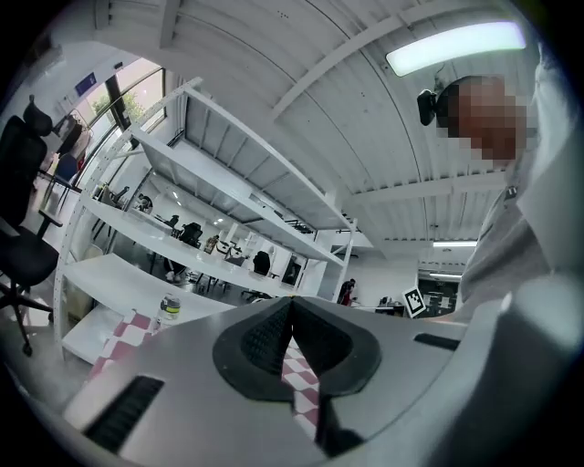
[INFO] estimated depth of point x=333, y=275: 4.80 meters
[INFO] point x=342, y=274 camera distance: 1.32 meters
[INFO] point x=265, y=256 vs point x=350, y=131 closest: Point x=350, y=131
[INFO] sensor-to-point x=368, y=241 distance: 3.68 meters
